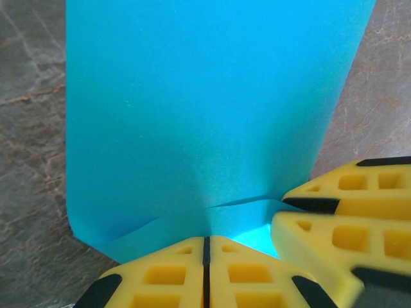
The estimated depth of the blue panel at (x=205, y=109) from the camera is 0.074 meters.
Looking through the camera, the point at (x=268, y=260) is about 0.070 meters away.
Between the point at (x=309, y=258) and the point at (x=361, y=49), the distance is 0.087 meters.
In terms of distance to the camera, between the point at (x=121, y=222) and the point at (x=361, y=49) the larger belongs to the point at (x=361, y=49).
